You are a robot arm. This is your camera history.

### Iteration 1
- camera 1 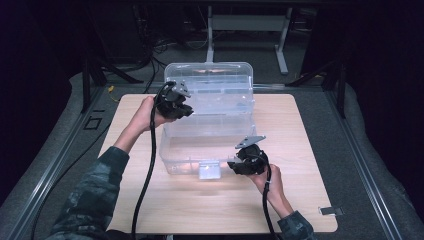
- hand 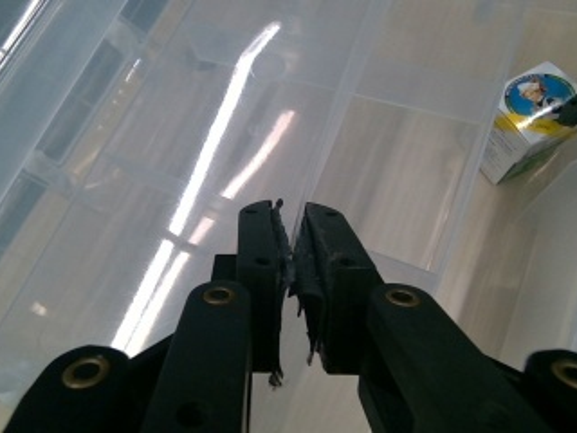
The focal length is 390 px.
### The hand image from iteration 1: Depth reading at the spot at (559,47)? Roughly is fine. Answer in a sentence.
The depth is 34 cm.


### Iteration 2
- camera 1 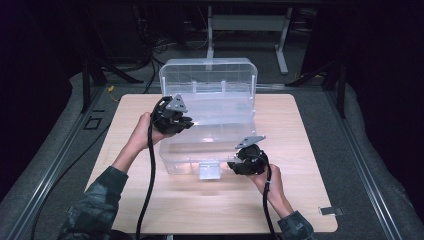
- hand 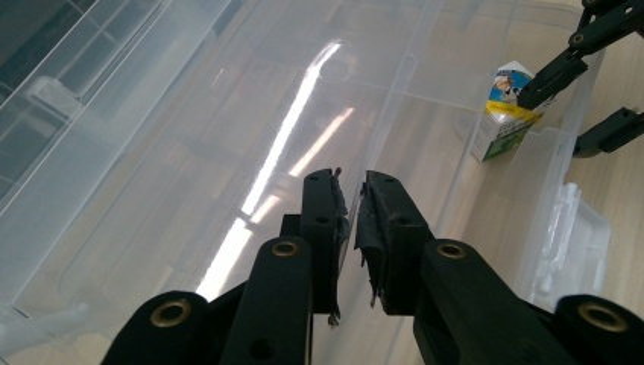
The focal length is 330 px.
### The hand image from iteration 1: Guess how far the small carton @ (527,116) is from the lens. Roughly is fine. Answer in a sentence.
That's 25 cm.

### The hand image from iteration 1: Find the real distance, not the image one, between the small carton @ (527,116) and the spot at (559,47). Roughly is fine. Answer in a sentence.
I'd say 14 cm.

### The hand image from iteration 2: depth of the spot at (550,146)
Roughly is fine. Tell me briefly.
Close to 22 cm.

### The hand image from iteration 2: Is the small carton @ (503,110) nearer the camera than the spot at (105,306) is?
Yes.

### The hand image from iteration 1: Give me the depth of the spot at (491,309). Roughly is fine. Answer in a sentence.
That's 28 cm.

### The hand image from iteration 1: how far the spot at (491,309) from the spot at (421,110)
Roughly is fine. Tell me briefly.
Around 17 cm.

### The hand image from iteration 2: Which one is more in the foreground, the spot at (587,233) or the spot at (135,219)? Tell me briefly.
Going with the spot at (587,233).

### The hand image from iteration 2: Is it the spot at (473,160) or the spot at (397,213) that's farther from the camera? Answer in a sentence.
The spot at (473,160) is farther.

